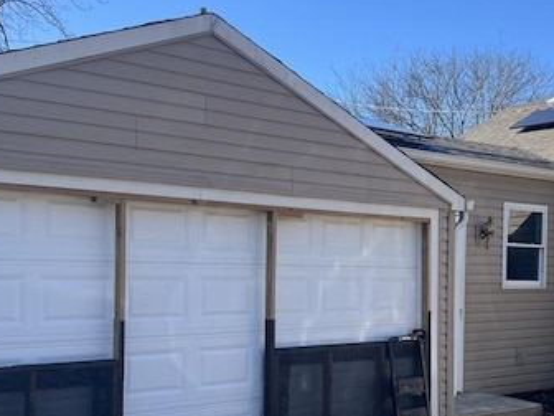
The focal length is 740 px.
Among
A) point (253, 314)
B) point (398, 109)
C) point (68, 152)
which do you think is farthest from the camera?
point (398, 109)

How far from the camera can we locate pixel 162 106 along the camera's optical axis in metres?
5.79

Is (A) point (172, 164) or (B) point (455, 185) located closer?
(A) point (172, 164)

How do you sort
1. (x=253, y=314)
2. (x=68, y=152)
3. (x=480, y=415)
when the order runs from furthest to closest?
(x=480, y=415) > (x=253, y=314) > (x=68, y=152)

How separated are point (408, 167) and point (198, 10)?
2.52 metres

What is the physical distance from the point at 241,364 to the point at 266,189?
1496 millimetres

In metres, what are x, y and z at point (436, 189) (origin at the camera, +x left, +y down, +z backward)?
(-1.63, -0.20, -7.47)

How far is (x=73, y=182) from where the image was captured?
17.6 feet

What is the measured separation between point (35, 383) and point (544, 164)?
7.51 metres

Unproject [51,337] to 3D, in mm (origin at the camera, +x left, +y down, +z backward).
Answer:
(1580, 919, -5331)

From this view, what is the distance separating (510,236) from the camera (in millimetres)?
9696

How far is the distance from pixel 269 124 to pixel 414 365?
9.27ft

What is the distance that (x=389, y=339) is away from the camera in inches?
279

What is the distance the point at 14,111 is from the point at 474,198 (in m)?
6.00

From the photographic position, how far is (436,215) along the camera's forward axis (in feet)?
24.7

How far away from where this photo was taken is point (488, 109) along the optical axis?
87.4 ft

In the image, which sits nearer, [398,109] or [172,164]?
[172,164]

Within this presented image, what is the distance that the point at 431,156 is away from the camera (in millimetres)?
8775

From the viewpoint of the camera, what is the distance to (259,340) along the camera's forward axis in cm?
635

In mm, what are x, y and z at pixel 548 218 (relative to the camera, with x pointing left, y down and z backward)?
(-3801, 143, -10050)

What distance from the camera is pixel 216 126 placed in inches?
239

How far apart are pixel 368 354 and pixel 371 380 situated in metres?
0.26

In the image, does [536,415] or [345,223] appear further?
[536,415]
